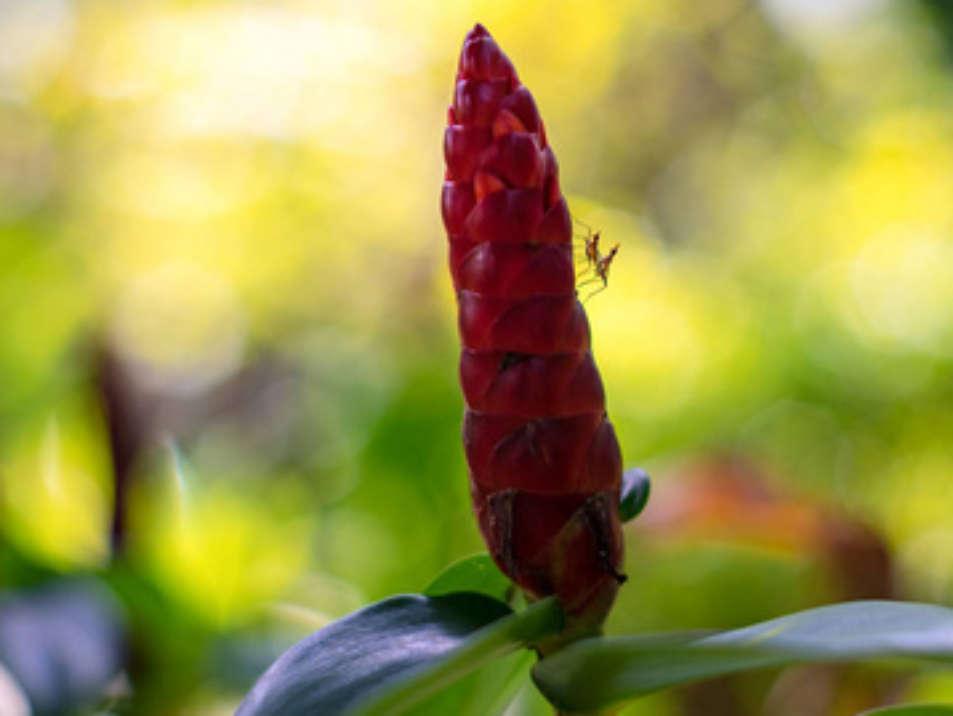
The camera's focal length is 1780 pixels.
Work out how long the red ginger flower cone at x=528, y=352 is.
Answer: 10.8cm
